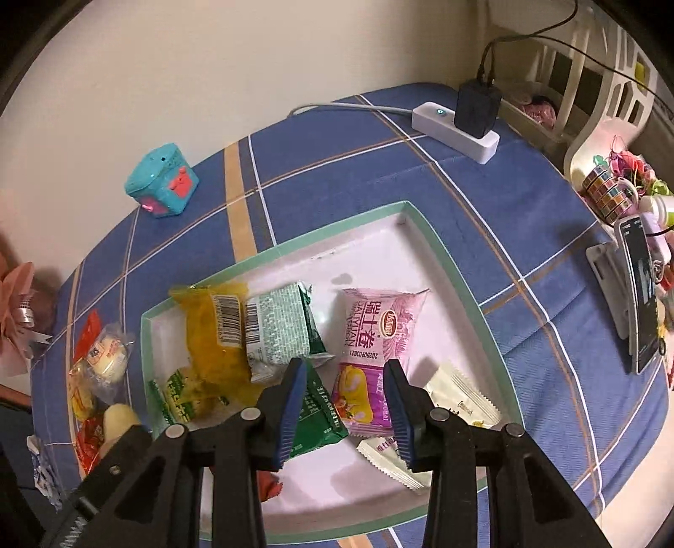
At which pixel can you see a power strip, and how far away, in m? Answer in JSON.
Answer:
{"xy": [450, 128], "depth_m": 0.246}

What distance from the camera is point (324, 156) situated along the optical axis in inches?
11.25

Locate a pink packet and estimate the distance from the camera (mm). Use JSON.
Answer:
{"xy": [375, 333], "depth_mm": 161}

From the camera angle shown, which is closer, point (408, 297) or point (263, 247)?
point (408, 297)

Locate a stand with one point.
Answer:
(640, 295)

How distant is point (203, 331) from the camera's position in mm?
175

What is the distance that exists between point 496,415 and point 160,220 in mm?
457

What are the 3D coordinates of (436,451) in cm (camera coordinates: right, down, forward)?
(2.8, 4.6, 6.3)

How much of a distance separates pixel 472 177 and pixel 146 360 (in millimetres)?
396

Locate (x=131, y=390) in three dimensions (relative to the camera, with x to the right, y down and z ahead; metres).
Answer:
(-0.247, 0.110, 0.216)

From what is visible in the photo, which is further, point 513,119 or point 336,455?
point 513,119

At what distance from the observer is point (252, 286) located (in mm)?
230

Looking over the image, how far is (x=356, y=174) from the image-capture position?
265mm

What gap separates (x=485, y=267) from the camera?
0.670ft

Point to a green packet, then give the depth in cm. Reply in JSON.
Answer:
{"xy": [320, 404], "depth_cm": 14.6}

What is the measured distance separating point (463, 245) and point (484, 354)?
0.336 ft

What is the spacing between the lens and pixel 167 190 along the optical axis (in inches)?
10.27

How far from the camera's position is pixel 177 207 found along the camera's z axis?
289mm

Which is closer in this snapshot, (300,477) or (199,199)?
(300,477)

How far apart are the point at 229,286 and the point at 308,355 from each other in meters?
0.091

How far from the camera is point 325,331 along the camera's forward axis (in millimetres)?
206
